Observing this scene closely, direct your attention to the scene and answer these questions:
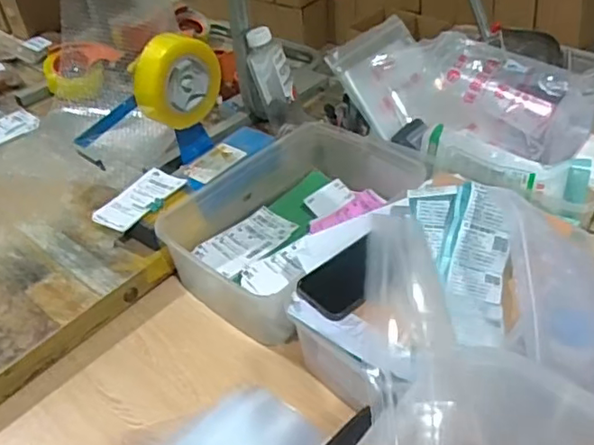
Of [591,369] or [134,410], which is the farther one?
[134,410]

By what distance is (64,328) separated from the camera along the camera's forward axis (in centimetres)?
76.4

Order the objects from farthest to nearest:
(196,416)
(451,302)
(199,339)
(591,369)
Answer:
(199,339), (196,416), (451,302), (591,369)

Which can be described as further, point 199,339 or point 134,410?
point 199,339

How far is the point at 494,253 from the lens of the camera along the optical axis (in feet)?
2.243

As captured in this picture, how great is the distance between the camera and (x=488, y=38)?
1060 mm

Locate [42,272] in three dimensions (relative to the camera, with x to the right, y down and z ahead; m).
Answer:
(-0.359, 0.071, 0.837)

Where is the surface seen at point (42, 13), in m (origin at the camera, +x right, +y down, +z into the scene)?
(-0.583, -0.481, 1.359)

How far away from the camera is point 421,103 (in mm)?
974

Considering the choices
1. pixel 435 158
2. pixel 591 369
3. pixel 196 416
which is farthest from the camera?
pixel 435 158

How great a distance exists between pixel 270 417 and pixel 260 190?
383 mm

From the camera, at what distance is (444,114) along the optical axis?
0.958 meters

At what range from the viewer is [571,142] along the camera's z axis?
855 millimetres

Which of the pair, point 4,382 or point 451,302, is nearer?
point 451,302

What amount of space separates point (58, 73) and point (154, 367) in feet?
2.317

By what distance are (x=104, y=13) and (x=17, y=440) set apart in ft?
2.770

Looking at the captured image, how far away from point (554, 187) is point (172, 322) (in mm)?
556

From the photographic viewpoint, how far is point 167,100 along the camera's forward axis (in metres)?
0.804

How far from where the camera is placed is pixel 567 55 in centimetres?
108.8

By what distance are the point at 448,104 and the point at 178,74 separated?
1.397 ft

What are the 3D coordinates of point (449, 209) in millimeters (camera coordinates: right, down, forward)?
(186, -16, 733)

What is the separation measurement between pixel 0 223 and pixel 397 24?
0.722 metres

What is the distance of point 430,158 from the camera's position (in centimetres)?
89.9
